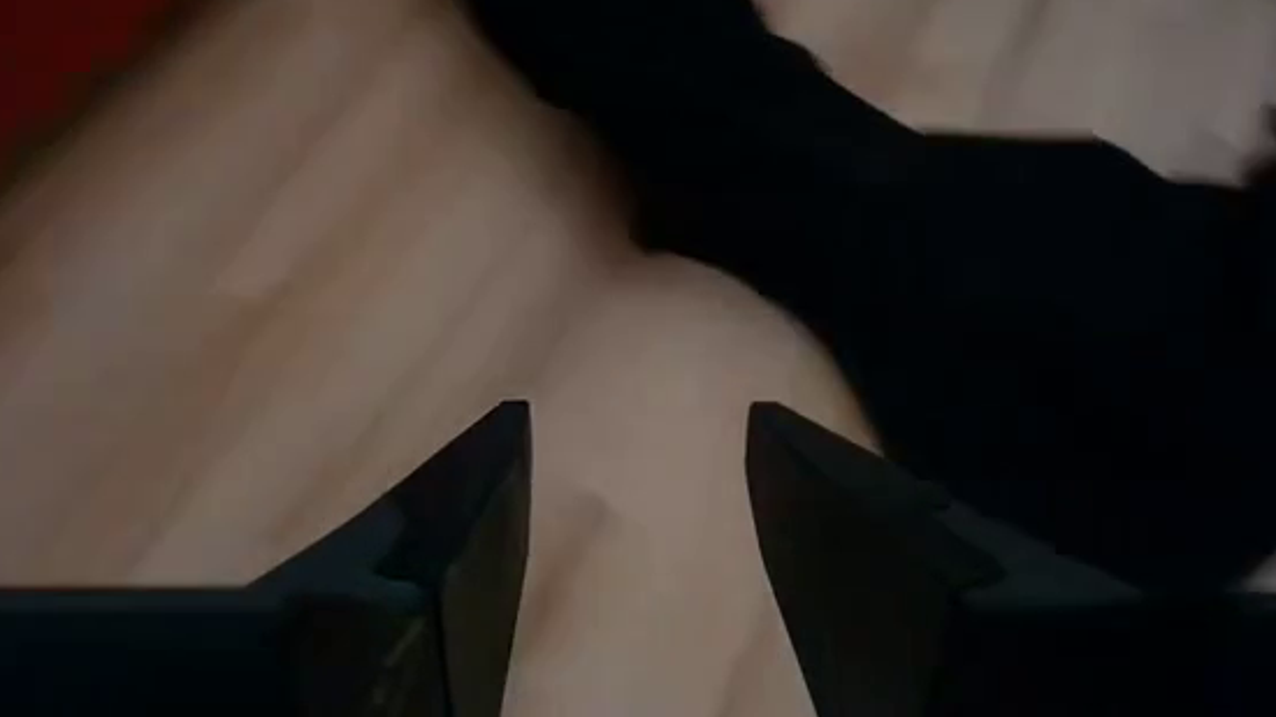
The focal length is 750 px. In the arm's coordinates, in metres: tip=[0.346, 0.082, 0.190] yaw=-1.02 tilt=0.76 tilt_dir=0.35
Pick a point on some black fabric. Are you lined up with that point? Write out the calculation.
Black fabric: pixel (1033, 288)
Spot straight below the gripper: (515, 556)
Offset right in the image ≈ 0.250 m
Offset up in the image ≈ 0.126 m
Image right, in the arm's axes = (cos(yaw), sin(yaw)) = (cos(-1.02), sin(-1.02)) = (0.523, -0.852)
Image up, in the arm's axes = (-sin(yaw), cos(yaw)) = (0.852, 0.523)
Move = offset right × image right + offset up × image up = 0.250 × (0.523, -0.852) + 0.126 × (0.852, 0.523) = (0.238, -0.147) m
New position = tip + move = (0.346, 0.082) + (0.238, -0.147) = (0.584, -0.065) m
Length of the move = √(0.238² + (-0.147)²) = 0.280 m
Lined up (within 0.02 m)? 0.280 ≥ 0.02, so no
